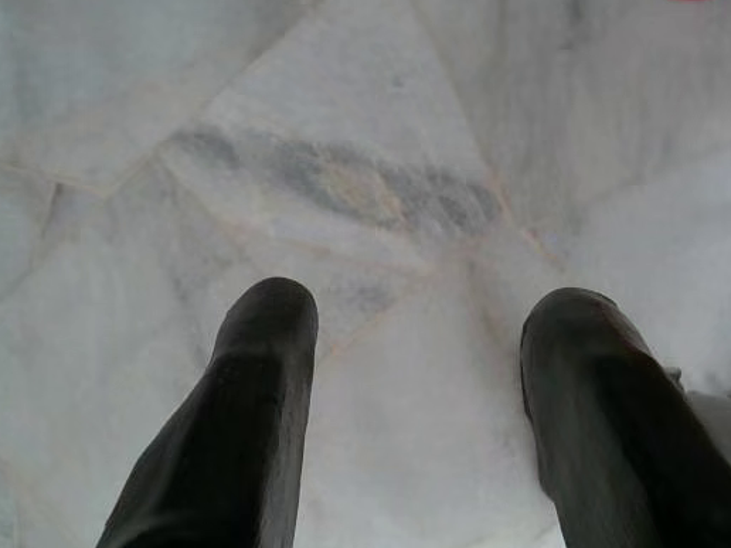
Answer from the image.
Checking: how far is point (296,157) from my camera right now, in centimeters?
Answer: approximately 67.3 cm
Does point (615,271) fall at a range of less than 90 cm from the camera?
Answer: yes
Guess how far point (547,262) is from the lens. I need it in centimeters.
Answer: approximately 64.3 cm
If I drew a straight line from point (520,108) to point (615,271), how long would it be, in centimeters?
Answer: approximately 21.2 cm
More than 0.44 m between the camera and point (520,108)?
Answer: yes
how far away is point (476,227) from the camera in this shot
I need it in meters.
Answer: approximately 0.652 m
